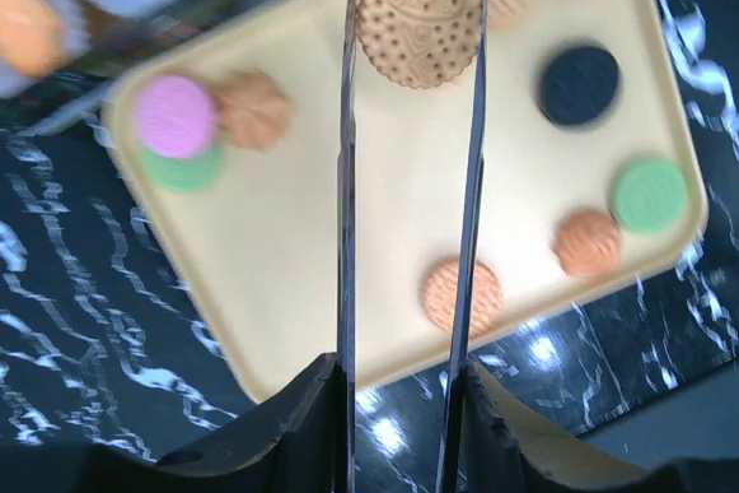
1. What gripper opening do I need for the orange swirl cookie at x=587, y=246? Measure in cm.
3.9
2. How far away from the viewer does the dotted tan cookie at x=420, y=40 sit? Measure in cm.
18.8
